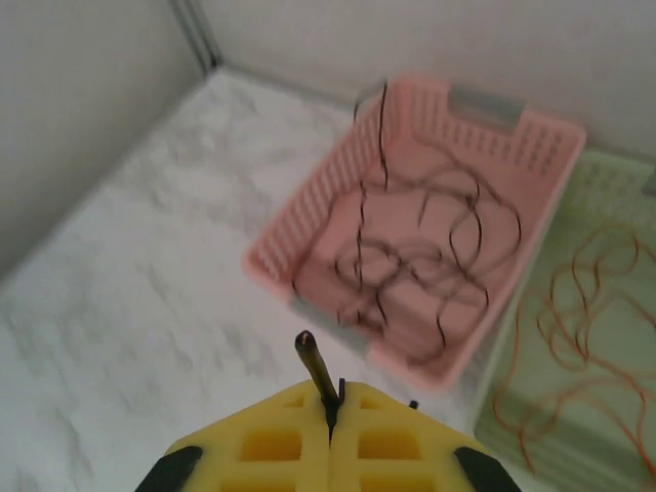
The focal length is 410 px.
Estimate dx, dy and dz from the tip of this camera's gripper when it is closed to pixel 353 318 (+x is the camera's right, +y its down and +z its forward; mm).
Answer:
(25, 35, 318)

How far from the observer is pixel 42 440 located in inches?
15.88

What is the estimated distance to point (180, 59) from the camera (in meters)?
0.66

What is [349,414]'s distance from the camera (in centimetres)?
7.4

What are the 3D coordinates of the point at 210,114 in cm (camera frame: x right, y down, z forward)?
(-17.5, -20.2, 60.2)

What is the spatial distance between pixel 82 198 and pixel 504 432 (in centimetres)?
58.6

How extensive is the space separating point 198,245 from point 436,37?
0.36 metres

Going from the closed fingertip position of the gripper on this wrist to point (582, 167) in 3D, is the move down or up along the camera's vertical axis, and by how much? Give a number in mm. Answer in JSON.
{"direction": "up", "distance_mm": 113}

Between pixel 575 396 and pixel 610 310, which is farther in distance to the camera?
pixel 610 310

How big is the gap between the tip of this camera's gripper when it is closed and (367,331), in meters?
0.32

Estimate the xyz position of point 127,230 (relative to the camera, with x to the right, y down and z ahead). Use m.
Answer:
(-0.258, -0.025, 0.519)

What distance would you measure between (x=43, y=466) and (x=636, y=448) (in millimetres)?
530

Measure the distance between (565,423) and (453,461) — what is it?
35.0 centimetres

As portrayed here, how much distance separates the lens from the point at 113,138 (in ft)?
2.02

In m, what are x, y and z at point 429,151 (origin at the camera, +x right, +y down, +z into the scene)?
(0.125, -0.120, 0.494)

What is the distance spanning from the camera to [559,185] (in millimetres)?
355

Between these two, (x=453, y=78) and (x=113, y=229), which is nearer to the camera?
(x=453, y=78)

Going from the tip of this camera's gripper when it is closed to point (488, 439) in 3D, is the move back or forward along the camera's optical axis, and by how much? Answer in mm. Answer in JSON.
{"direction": "forward", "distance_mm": 248}

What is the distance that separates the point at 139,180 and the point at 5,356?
0.860 ft

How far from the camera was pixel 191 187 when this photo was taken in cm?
53.7

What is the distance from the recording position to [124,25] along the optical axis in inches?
22.21

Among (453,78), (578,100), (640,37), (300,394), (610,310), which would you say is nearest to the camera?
(300,394)

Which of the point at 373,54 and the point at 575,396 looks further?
the point at 373,54

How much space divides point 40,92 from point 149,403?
413 mm

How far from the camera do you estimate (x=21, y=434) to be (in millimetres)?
410

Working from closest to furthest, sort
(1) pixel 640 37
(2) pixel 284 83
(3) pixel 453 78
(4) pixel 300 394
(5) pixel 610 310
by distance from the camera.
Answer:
(4) pixel 300 394
(1) pixel 640 37
(5) pixel 610 310
(3) pixel 453 78
(2) pixel 284 83

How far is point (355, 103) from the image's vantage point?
1.852 feet
